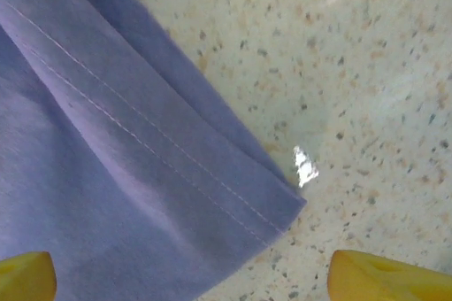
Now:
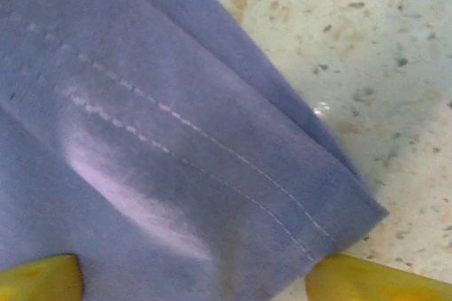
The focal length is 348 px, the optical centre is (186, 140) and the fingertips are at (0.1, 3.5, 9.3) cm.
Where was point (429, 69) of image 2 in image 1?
[321, 112]
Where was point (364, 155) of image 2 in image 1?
[285, 166]
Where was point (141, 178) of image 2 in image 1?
[135, 170]
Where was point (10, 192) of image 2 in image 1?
[46, 176]
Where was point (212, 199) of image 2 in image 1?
[188, 197]
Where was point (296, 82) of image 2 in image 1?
[237, 115]
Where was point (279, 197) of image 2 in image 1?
[230, 197]
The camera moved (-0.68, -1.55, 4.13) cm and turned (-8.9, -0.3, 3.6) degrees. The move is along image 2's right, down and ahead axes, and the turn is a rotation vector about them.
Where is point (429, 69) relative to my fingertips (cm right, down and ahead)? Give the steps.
Match in image 1: (321, 112)
Lens distortion: small
With the camera's turn undone = (321, 112) rotated by (8.9, 0.3, -3.6) degrees = (323, 48)
Shift in x = 323 - 429 = -106 px
Pixels from centre = 323 - 186 = 137 px
Depth = (focal length * move right - pixels from centre * move ahead) / shift = (348 * (-0.68) - 137 * 4.13) / (-106) = (-236.64 - 565.81) / (-106) = -802.45 / (-106) = 7.6 cm
Right of the camera = (x - centre x) * depth / focal length = (429 - 186) * 7.6 / 348 = 5.3 cm
Down from the camera = (y - centre y) * depth / focal length = (69 - 140) * 7.6 / 348 = -1.6 cm
From the fingertips = (right, down, depth) - fingertips = (5.3, -1.6, 7.6) - (0.1, 3.5, 9.3) = (5.2, -5.1, -1.7) cm
Is that point where the fingertips would close? no
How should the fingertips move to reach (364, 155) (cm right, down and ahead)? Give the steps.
Match in image 1: (285, 166)
Lens distortion: small
With the camera's turn undone = (285, 166) rotated by (8.9, 0.3, -3.6) degrees = (287, 106)
Shift in x = 287 - 364 = -77 px
Pixels from centre = 287 - 186 = 101 px
Depth = (focal length * move right - pixels from centre * move ahead) / shift = (348 * (-0.68) - 101 * 4.13) / (-77) = (-236.64 - 417.13) / (-77) = -653.77 / (-77) = 8.5 cm
Right of the camera = (x - centre x) * depth / focal length = (364 - 186) * 8.5 / 348 = 4.3 cm
Down from the camera = (y - centre y) * depth / focal length = (155 - 140) * 8.5 / 348 = 0.4 cm
From the fingertips = (right, down, depth) - fingertips = (4.3, 0.4, 8.5) - (0.1, 3.5, 9.3) = (4.2, -3.1, -0.8) cm
Is that point where the fingertips would close? no
